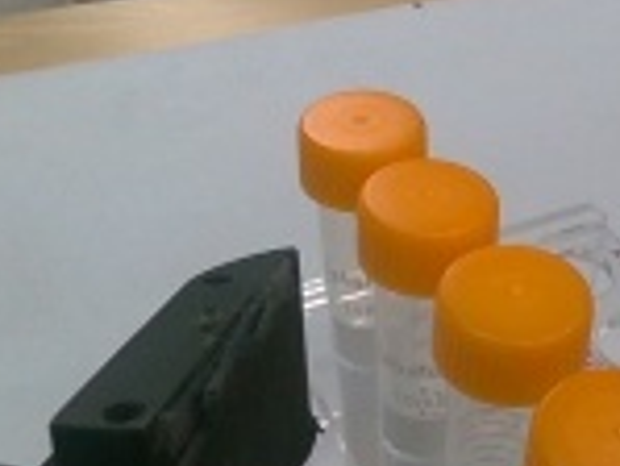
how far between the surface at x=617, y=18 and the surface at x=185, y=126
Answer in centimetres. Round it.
22

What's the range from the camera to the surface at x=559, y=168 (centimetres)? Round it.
34

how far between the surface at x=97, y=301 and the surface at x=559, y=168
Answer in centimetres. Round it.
17

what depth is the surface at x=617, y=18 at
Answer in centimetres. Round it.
44

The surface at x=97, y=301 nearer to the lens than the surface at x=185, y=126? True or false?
True

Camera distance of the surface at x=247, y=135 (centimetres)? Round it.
37

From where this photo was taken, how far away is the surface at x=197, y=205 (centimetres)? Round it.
34

